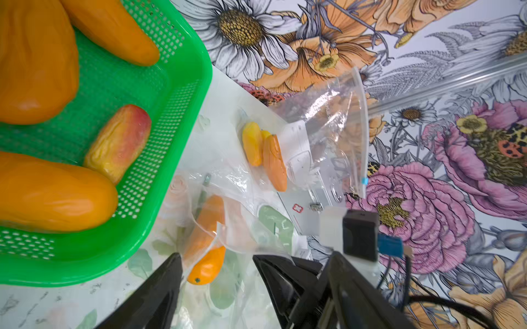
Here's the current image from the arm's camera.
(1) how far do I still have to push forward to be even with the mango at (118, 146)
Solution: For the fingertips to be even with the mango at (118, 146), the arm must advance 17.2 centimeters.
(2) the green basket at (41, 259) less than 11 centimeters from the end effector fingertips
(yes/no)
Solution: No
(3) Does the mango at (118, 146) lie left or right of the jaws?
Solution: To reach the mango at (118, 146), the hand has to go left.
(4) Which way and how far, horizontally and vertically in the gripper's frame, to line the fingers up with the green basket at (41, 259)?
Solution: In the gripper's own frame, pointing the fingers straight at the green basket at (41, 259) calls for a shift of 18.9 centimeters to the left and 5.9 centimeters down.
